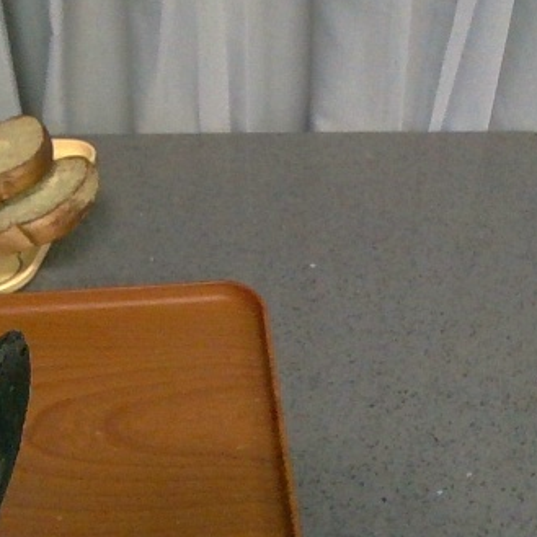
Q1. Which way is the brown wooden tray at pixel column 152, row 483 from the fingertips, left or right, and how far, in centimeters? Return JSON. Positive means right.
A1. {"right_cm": -5.8}

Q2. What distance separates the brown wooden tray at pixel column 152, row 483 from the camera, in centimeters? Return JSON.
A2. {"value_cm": 34.4}

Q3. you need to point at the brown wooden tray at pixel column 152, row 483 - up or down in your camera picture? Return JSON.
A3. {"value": "down"}

